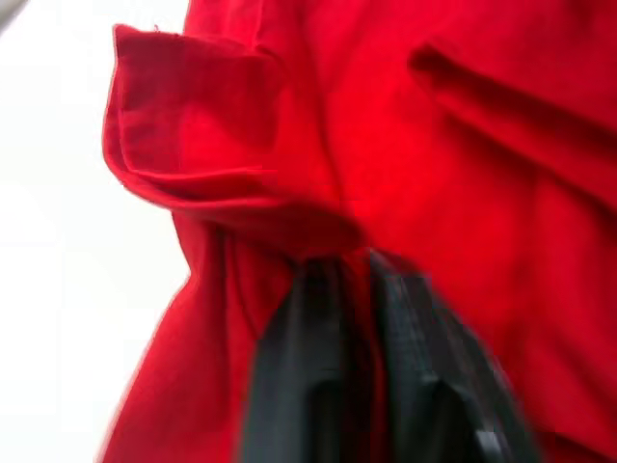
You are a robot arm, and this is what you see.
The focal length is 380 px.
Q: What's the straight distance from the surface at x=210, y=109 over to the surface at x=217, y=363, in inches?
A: approx. 2.7 inches
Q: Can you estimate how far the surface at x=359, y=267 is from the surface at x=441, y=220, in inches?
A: approx. 1.2 inches
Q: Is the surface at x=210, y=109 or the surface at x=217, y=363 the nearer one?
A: the surface at x=217, y=363
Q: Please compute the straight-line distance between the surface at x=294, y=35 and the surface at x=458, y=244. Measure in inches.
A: approx. 4.2 inches
